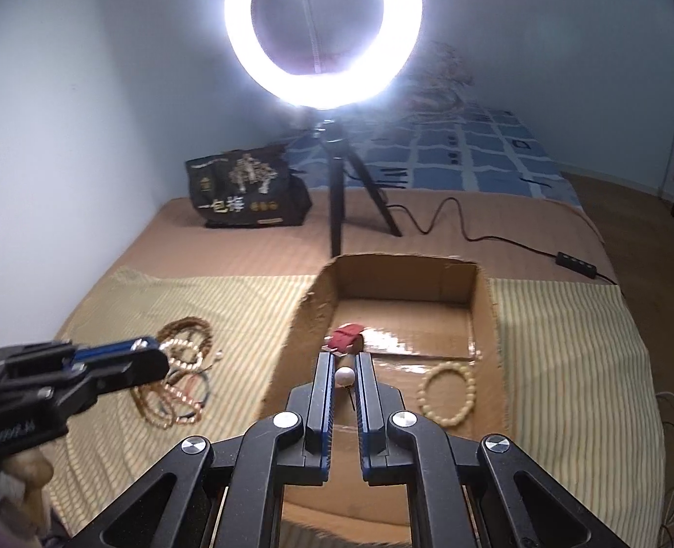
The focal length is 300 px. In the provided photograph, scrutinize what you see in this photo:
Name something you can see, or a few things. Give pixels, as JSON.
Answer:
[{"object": "pearl earring", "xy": [344, 377]}, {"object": "bead bracelet", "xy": [448, 394]}]

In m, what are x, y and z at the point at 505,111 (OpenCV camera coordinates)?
(0.803, -0.790, 1.126)

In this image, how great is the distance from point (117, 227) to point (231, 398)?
0.567 m

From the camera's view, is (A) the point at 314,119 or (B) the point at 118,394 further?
(A) the point at 314,119

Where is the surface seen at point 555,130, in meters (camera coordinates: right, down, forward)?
(1.129, -0.762, 1.130)

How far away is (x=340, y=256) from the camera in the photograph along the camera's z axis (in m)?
0.327

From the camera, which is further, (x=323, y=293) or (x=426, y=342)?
(x=323, y=293)

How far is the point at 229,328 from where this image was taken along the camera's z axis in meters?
0.362

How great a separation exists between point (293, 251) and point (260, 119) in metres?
0.837

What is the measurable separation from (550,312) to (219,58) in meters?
1.106

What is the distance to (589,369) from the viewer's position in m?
0.218

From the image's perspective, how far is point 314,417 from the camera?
0.078 m

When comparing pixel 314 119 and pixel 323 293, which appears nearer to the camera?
pixel 323 293

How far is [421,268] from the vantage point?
311mm

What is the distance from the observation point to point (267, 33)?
28.1 centimetres

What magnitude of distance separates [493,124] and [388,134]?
44.9 cm

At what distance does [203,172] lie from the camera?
514 millimetres

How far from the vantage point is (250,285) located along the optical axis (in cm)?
41.7
